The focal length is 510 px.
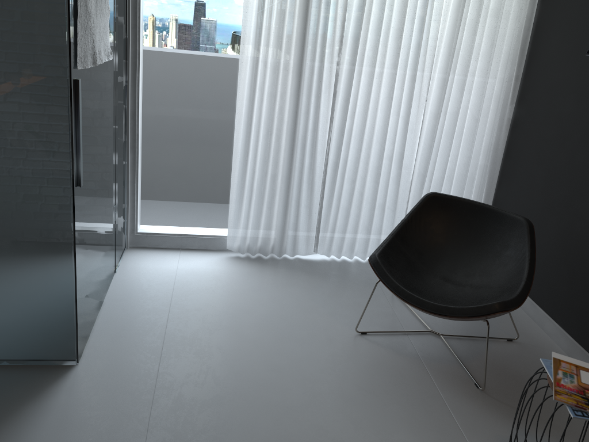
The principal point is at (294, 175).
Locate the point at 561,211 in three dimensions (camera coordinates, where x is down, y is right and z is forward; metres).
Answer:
(0.20, 1.52, 2.88)

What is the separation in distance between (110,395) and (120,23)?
6.18ft

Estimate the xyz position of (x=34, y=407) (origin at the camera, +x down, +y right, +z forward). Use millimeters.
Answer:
(925, -1038, 2031)

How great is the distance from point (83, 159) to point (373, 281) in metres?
1.98

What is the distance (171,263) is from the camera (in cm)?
327

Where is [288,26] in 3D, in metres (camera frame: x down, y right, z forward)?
(-0.90, -0.04, 3.06)

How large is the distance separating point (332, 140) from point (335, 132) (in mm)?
52

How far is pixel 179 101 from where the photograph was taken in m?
3.23

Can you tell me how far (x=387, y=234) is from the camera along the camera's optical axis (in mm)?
3565

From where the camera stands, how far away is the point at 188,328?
2.63 m

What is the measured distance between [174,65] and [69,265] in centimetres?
148

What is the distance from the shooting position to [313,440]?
201 cm

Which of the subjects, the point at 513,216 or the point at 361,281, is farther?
the point at 361,281

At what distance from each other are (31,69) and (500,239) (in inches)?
95.5

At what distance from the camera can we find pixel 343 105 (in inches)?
127

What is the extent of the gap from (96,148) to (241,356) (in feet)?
3.98

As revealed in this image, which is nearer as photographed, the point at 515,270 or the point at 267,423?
the point at 267,423

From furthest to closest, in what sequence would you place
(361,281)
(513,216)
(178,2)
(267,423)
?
(361,281) > (178,2) > (513,216) > (267,423)

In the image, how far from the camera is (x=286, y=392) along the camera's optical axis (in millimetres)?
2260

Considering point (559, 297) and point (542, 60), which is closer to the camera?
point (559, 297)

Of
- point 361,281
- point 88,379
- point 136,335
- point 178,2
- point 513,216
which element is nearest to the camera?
point 88,379

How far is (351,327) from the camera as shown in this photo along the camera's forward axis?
9.16 ft

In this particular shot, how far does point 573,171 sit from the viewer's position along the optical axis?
2.81 meters
